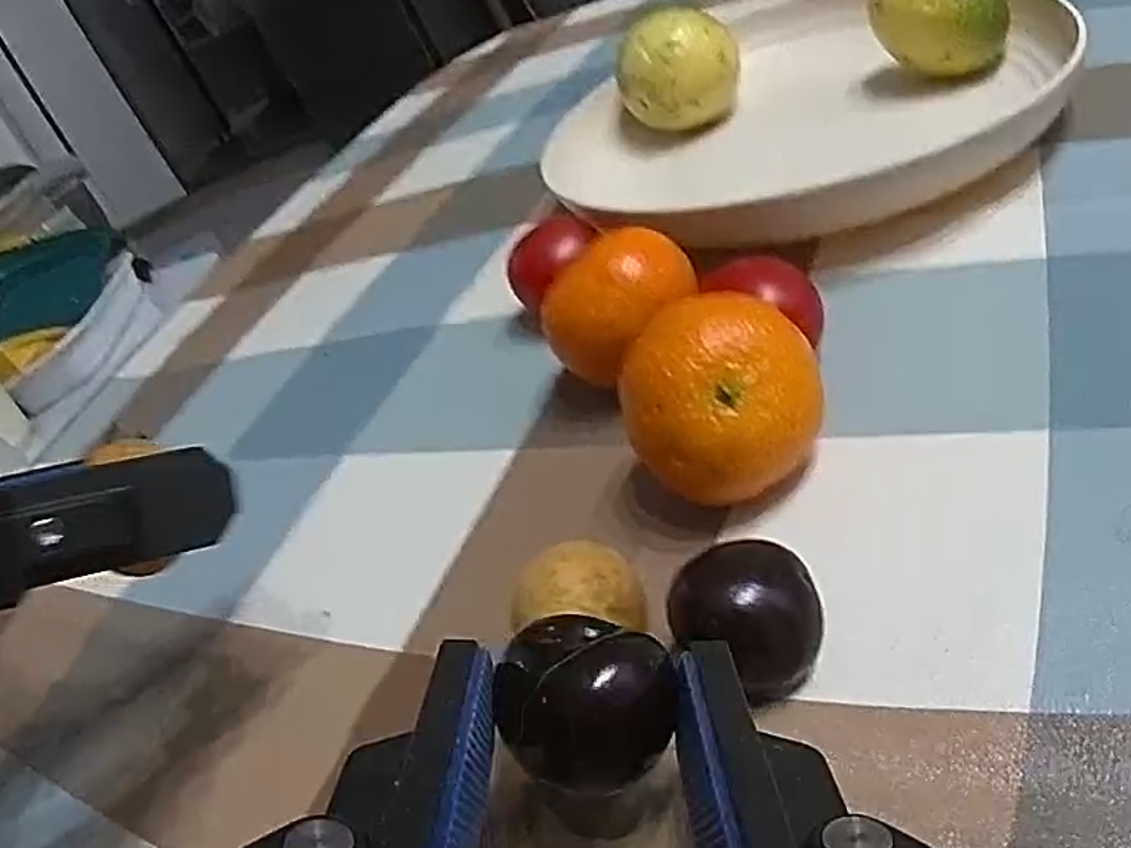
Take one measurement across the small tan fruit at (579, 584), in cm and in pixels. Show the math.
True size ≈ 2.3 cm
Edge pixels: (515, 586), (642, 584)
Apparent size = √((642 - 515)² + (586 - 584)²) = 127 px
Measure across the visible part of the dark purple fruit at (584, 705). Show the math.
True size ≈ 2.5 cm
Edge pixels: (577, 792), (593, 618)
Apparent size = √((593 - 577)² + (792 - 618)²) = 175 px
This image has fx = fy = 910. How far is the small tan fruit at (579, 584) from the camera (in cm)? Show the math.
Depth = focal length · true size / apparent size = 910 · 2.3 / 127 = 16.5 cm
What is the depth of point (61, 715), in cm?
23.3
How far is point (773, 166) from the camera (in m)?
0.296
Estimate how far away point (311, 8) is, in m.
2.171
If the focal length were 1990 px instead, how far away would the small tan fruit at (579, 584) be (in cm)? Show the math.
Depth = focal length · true size / apparent size = 1990 · 2.3 / 127 = 36.0 cm
